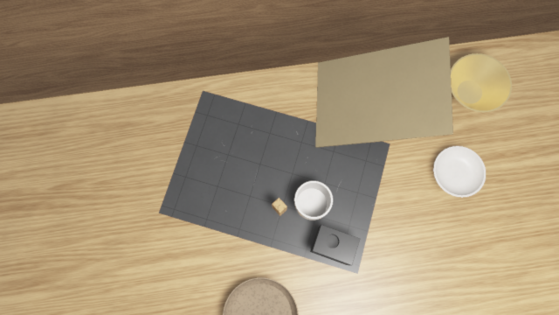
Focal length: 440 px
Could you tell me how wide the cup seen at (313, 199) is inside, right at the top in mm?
56 millimeters

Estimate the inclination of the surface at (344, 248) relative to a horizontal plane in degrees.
0°

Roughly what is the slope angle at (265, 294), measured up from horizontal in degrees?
0°

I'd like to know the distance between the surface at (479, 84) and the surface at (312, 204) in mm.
379 millimeters

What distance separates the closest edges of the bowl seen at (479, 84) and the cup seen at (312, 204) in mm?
271 millimeters

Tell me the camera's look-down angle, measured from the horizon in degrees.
77°

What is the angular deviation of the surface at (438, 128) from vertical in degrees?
60°

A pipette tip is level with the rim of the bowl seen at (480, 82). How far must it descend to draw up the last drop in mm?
44 millimeters

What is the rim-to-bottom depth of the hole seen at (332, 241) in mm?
13 millimeters

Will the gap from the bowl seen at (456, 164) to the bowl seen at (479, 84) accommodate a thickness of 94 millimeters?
no

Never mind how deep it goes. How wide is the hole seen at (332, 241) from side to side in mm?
22 millimeters

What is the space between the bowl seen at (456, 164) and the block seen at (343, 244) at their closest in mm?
170 millimeters

